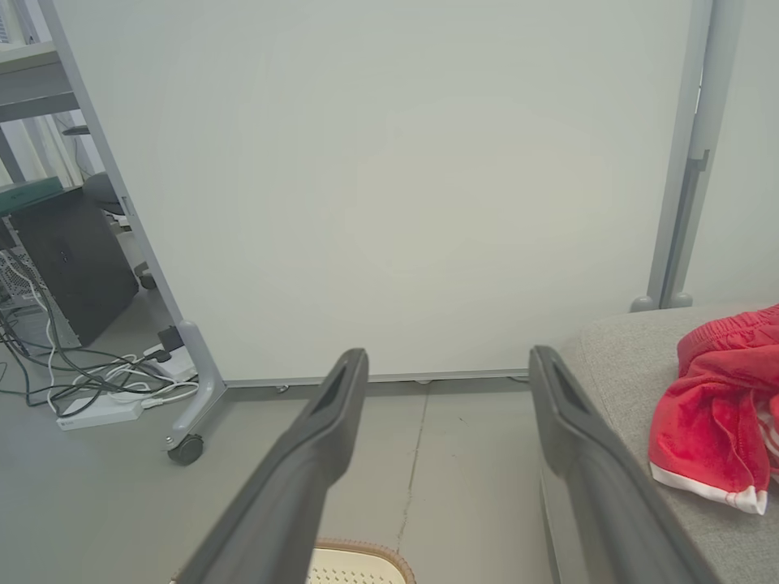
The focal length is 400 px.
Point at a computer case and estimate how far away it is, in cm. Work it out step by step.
Position in the image: (56, 234)
Edges: (18, 209), (86, 345)
Apparent span = √((86 - 18)² + (345 - 209)²) = 152 px
Physical span ≈ 46.3 cm
Distance = focal length × physical span / apparent span = 400 × 46.3 / 152 = 121.8 cm
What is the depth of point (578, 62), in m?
0.60
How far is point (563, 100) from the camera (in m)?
0.62
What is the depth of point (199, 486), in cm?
77.5
